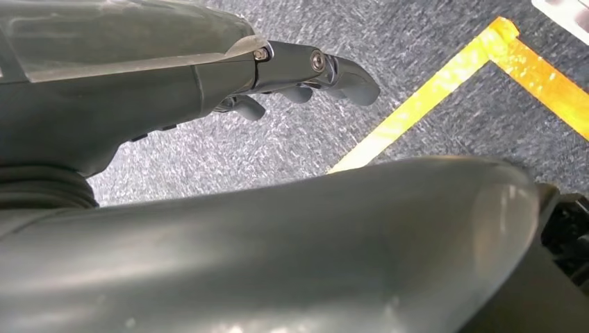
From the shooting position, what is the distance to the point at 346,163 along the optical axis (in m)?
0.642

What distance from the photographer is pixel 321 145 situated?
0.673 m

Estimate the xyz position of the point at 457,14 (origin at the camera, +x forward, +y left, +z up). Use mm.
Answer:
(489, -267, 253)

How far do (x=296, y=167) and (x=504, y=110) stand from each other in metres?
0.420

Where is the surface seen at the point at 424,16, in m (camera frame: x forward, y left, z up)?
(0.516, -0.224, 0.263)

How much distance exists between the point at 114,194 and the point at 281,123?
925 mm

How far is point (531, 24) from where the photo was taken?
0.440 meters

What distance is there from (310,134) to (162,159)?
0.589 metres

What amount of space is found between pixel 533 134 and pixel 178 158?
90.0 centimetres

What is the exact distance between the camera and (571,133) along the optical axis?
0.434m

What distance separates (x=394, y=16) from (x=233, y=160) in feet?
1.708

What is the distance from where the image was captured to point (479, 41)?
1.570ft

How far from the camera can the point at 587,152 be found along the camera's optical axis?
0.427 metres

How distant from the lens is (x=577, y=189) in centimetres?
43.7

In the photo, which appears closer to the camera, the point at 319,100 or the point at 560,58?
the point at 560,58

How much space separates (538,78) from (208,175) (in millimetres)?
788

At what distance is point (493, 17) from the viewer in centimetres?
46.3

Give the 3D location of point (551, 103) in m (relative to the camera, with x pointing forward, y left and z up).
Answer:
(0.441, -0.381, 0.097)

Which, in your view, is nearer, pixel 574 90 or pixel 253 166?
pixel 574 90

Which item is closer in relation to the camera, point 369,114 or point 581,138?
point 581,138

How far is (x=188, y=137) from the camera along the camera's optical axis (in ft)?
3.026
